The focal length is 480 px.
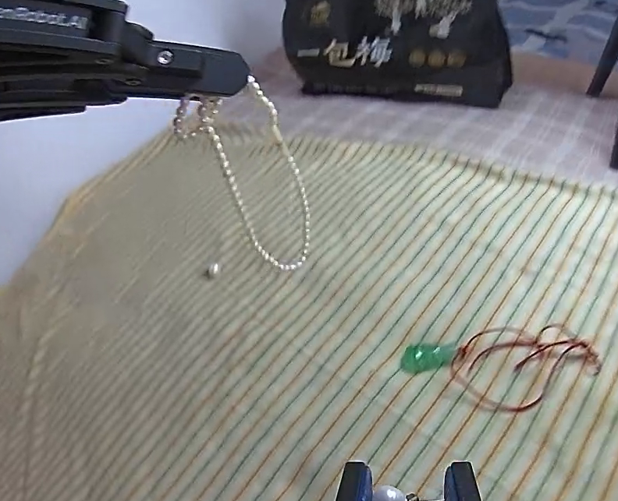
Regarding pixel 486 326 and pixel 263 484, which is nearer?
pixel 263 484

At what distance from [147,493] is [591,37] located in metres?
0.75

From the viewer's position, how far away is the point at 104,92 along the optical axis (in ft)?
0.59

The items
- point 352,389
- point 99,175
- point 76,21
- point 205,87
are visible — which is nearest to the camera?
point 76,21

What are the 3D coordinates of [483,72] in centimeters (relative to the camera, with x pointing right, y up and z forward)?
(15.2, 17.4, 41.1)

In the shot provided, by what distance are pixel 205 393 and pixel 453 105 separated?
34.7cm

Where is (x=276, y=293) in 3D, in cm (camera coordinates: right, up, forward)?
(-2.1, -2.7, 30.6)

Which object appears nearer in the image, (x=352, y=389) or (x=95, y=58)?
(x=95, y=58)

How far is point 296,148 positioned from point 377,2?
0.18 m

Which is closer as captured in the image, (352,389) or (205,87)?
(205,87)

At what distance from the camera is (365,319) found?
0.885 ft

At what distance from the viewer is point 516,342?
8.91 inches

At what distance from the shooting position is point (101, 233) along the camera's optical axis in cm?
43.5

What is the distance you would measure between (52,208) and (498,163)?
456mm

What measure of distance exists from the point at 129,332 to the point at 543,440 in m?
0.27

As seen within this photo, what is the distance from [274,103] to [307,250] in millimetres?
282

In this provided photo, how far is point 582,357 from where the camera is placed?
0.21 metres

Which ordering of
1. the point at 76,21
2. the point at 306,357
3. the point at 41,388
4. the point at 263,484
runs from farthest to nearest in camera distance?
the point at 41,388 > the point at 306,357 > the point at 263,484 > the point at 76,21

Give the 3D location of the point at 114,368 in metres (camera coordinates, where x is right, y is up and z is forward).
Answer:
(-0.135, -0.073, 0.302)

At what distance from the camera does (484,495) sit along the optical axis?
0.17 meters

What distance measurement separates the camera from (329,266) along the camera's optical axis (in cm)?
30.9

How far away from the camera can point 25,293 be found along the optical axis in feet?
1.37

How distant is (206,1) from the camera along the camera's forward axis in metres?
0.56
